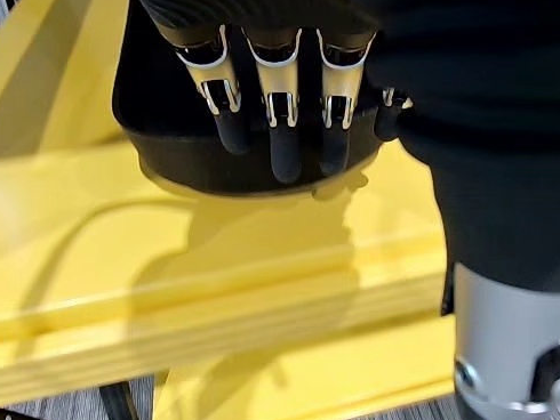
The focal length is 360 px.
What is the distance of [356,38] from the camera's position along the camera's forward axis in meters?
0.105

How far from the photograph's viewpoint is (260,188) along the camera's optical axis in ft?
0.578

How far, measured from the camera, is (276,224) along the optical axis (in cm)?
17.6

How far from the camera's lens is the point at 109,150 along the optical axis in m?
0.218

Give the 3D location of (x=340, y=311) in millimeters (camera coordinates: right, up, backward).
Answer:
(29, -49, -169)

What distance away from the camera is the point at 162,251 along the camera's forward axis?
172 millimetres

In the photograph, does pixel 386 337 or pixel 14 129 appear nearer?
pixel 14 129

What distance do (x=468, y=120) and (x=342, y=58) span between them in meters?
0.071

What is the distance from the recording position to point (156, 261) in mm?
168

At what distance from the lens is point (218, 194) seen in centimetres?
18.7

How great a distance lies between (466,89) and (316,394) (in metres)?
0.507

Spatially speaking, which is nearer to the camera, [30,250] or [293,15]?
[293,15]

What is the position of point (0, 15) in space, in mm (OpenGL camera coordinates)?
(-270, 189, -371)

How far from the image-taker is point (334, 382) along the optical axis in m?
0.486

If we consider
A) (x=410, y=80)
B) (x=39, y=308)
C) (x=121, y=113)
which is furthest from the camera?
(x=121, y=113)

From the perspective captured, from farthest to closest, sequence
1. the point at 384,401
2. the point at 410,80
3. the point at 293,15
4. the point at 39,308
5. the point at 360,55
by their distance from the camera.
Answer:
1. the point at 384,401
2. the point at 39,308
3. the point at 360,55
4. the point at 293,15
5. the point at 410,80

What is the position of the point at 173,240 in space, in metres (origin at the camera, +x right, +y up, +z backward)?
(-0.051, -0.015, -0.175)

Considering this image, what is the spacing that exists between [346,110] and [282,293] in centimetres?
8.2

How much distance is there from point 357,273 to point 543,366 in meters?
0.098

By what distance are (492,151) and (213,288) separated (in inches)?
5.24

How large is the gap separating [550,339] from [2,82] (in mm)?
331

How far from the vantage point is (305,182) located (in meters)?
0.173

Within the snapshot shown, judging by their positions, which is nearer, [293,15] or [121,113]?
[293,15]
